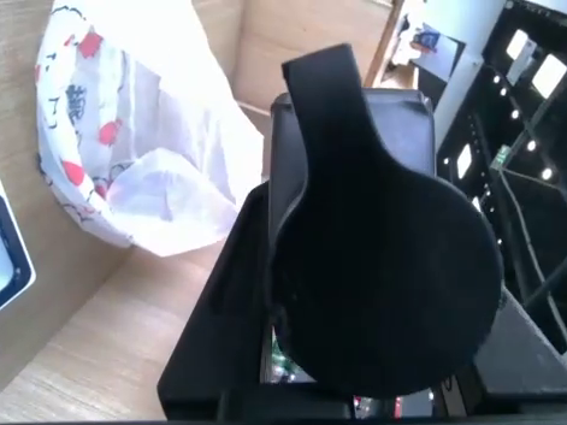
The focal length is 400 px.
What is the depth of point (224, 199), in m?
0.553
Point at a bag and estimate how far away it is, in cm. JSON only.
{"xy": [152, 140], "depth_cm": 53.1}
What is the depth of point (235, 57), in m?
0.725
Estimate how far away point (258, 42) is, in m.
0.727
